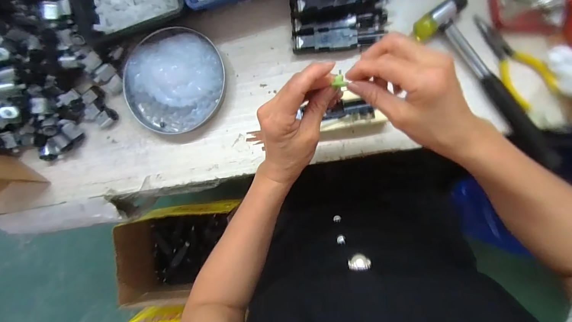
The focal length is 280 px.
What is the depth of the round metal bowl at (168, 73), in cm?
37.9
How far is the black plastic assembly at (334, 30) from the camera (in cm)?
35.8
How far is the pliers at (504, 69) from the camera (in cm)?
33.7
